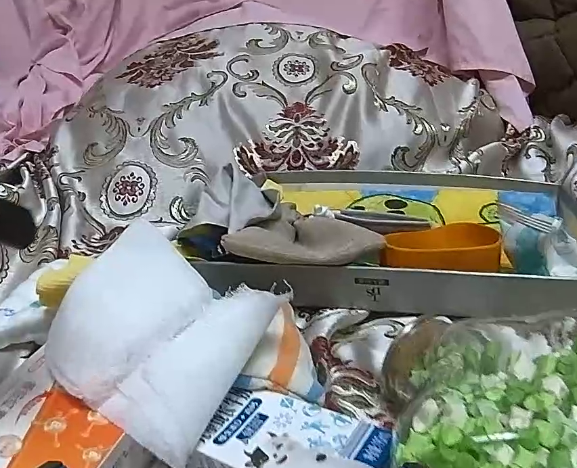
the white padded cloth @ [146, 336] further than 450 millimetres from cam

nope

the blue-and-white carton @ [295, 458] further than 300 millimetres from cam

nope

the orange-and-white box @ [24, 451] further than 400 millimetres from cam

nope

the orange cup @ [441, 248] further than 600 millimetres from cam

nope

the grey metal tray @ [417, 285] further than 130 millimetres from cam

yep

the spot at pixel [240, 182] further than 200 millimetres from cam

yep

